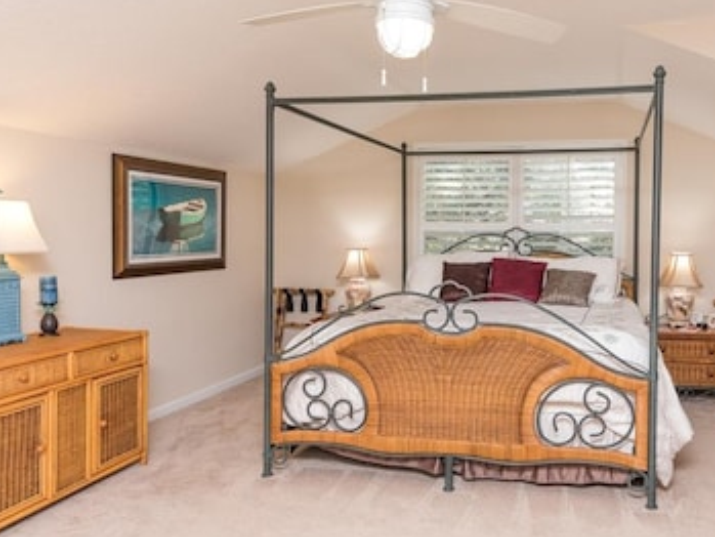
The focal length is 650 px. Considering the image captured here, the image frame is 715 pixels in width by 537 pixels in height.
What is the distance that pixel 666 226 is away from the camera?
5.21m

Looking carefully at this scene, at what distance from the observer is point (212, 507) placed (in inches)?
131

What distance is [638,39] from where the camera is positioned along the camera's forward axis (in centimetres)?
333

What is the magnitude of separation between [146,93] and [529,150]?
3124 mm

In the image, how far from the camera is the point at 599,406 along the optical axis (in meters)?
3.12

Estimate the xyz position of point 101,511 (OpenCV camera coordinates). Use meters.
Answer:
(-1.17, 1.12, 3.33)

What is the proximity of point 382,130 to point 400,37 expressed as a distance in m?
3.93

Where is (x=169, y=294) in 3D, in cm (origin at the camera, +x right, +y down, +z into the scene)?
(-134, 18, 504)

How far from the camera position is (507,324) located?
3.22 m

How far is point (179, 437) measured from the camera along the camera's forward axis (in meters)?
4.42

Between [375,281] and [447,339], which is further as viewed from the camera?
[375,281]

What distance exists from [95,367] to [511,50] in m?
2.92

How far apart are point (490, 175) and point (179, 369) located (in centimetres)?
297

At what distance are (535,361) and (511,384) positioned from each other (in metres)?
0.17

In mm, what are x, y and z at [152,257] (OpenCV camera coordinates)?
(-1406, -90, 4851)

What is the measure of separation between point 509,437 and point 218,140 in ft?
9.91

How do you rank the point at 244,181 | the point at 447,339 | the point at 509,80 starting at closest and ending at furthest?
the point at 447,339
the point at 509,80
the point at 244,181

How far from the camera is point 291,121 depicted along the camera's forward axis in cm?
517

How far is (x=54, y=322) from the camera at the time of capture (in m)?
3.72

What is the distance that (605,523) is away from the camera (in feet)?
9.47

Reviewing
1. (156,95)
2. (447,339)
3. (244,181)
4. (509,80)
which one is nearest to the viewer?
(447,339)

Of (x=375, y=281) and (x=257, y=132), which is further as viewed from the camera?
(x=375, y=281)
